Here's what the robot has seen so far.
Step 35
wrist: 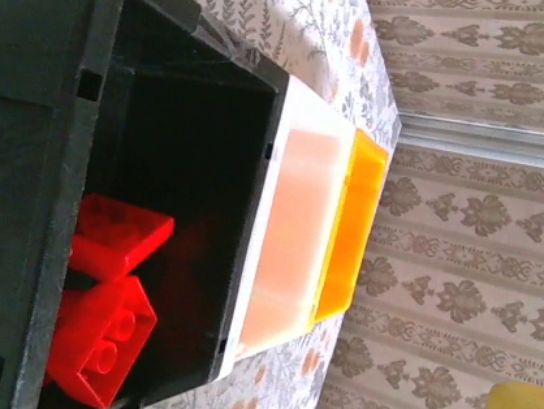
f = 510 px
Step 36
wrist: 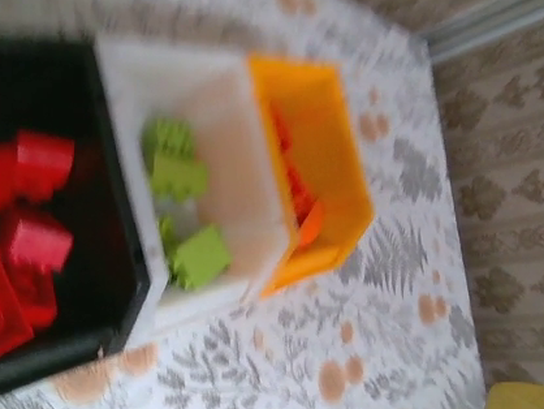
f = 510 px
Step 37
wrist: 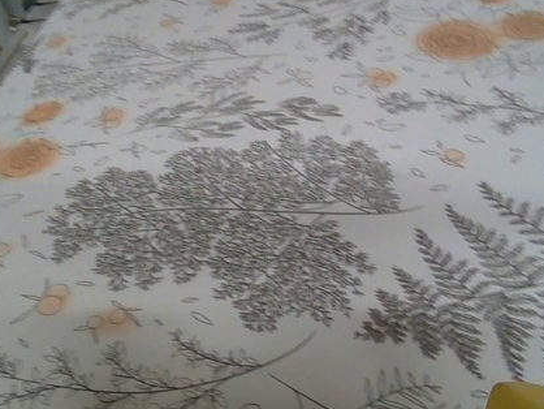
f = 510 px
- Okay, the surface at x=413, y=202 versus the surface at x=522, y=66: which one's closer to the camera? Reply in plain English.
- Of the surface at x=413, y=202 and the surface at x=522, y=66, the camera is closer to the surface at x=413, y=202.
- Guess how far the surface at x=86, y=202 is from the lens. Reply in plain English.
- In this image, the depth of the surface at x=86, y=202 is roughly 23.2 cm.
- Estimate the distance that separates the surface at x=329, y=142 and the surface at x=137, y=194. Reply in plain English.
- In the real scene, the surface at x=329, y=142 and the surface at x=137, y=194 are separated by 9.4 cm, point to point.
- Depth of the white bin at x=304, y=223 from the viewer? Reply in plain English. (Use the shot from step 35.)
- Along the camera's viewing axis, the white bin at x=304, y=223 is 33.4 cm out.
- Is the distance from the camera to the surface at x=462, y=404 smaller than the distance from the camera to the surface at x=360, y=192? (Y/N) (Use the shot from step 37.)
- Y.
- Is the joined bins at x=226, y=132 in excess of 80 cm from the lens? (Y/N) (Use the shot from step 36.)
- N.
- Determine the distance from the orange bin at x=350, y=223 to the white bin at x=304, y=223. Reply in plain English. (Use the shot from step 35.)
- The straight-line distance between the orange bin at x=350, y=223 and the white bin at x=304, y=223 is 11.7 cm.
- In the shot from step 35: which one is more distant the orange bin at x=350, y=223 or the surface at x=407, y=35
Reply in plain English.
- Between the surface at x=407, y=35 and the orange bin at x=350, y=223, the one that lies farther from the camera is the surface at x=407, y=35.
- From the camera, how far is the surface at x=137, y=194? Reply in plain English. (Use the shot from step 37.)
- The camera sees the surface at x=137, y=194 at a depth of 23.3 cm.
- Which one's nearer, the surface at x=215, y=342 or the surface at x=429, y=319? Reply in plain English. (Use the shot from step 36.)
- Out of the surface at x=215, y=342 and the surface at x=429, y=319, closest to the camera is the surface at x=215, y=342.
